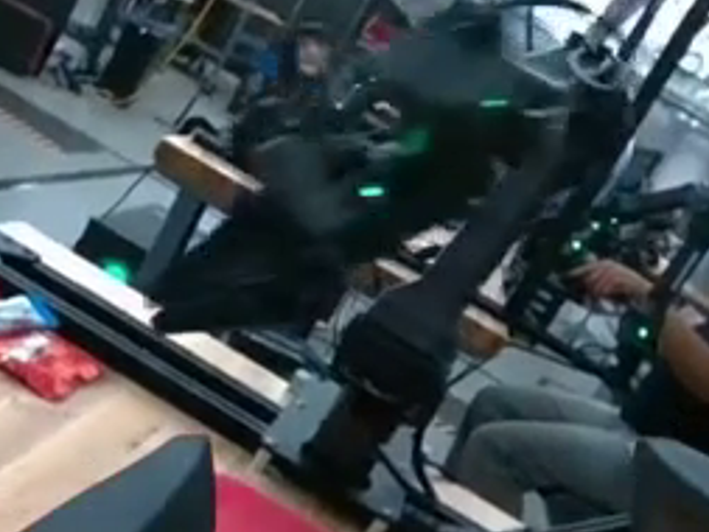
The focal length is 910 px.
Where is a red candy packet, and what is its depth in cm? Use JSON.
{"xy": [43, 359], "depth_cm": 68.9}
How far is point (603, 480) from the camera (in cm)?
212.1
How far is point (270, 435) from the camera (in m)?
0.729
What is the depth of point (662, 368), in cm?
191.2
